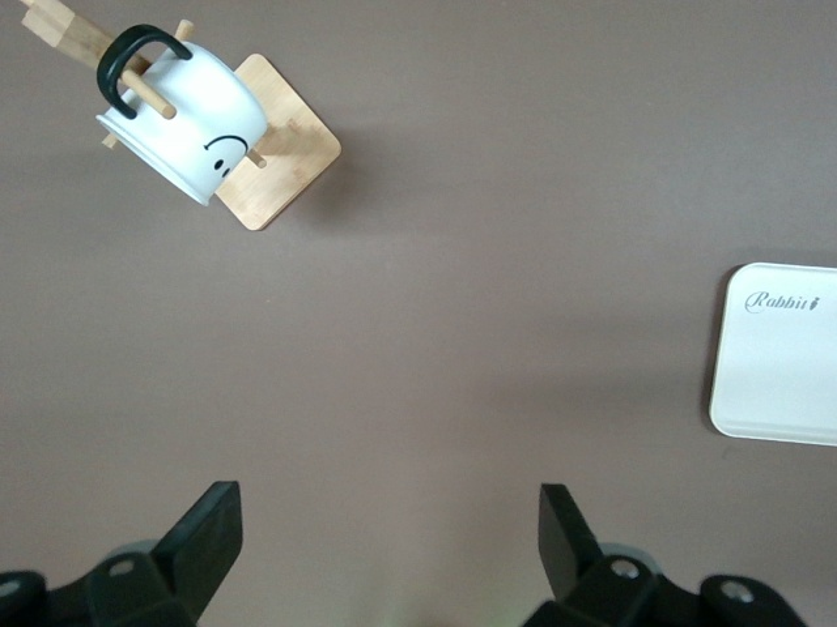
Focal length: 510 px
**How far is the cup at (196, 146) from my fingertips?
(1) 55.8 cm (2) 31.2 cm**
(2) 31.2 cm

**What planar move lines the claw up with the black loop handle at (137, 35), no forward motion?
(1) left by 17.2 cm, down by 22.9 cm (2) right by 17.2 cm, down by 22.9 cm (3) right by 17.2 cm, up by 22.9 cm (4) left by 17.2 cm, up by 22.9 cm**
(4) left by 17.2 cm, up by 22.9 cm

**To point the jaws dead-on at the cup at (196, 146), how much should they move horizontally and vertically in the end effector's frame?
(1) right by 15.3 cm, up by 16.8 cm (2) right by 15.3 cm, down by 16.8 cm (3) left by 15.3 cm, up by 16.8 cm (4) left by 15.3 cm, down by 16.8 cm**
(3) left by 15.3 cm, up by 16.8 cm

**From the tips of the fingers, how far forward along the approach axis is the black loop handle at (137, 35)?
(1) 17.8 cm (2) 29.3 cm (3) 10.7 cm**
(1) 17.8 cm

